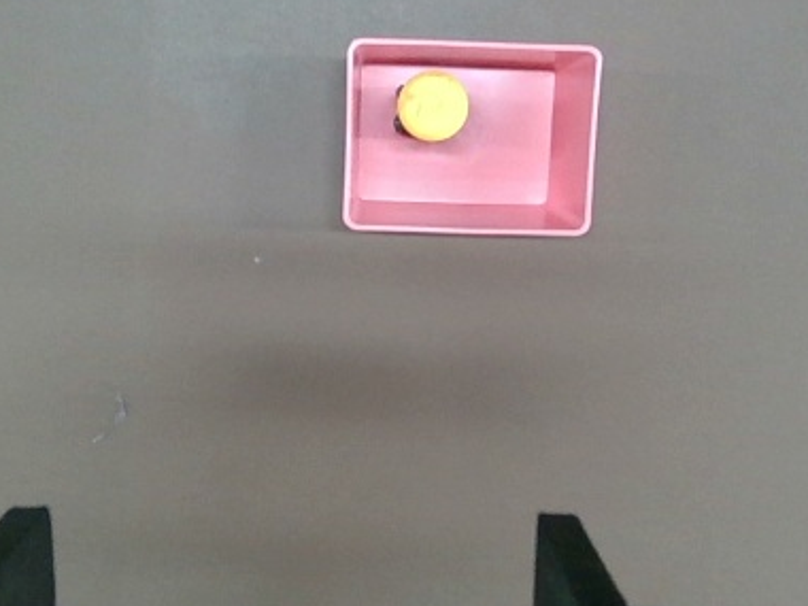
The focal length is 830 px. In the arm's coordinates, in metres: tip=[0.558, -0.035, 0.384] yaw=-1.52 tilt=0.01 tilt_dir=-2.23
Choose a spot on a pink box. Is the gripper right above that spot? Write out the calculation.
Pink box: at (579, 137)
Spot straight below the gripper: (327, 251)
Offset right in the image ≈ 0.152 m
Offset up in the image ≈ 0.073 m
Image right, in the arm's axes = (cos(yaw), sin(yaw)) = (cos(-1.52), sin(-1.52)) = (0.051, -0.999)
Image up, in the arm's axes = (-sin(yaw), cos(yaw)) = (0.999, 0.051)
Move = offset right * image right + offset up * image up = 0.152 * (0.051, -0.999) + 0.073 * (0.999, 0.051) = (0.081, -0.148) m
Goal = tip + move = (0.558, -0.035) + (0.081, -0.148) = (0.639, -0.183) m
Length of the move = sqrt(0.081^2 + (-0.148)^2) = 0.169 m
Lined up (within 0.02 m)? 0.169 >= 0.02, so no
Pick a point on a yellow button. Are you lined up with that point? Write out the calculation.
Yellow button: at (432, 109)
Spot straight below the gripper: (327, 251)
Offset right in the image ≈ 0.061 m
Offset up in the image ≈ 0.090 m
Image right, in the arm's axes = (cos(yaw), sin(yaw)) = (cos(-1.52), sin(-1.52)) = (0.051, -0.999)
Image up, in the arm's axes = (-sin(yaw), cos(yaw)) = (0.999, 0.051)
Move = offset right * image right + offset up * image up = 0.061 * (0.051, -0.999) + 0.090 * (0.999, 0.051) = (0.093, -0.056) m
Goal = tip + move = (0.558, -0.035) + (0.093, -0.056) = (0.651, -0.091) m
Length of the move = sqrt(0.093^2 + (-0.056)^2) = 0.109 m
Lined up (within 0.02 m)? 0.109 >= 0.02, so no
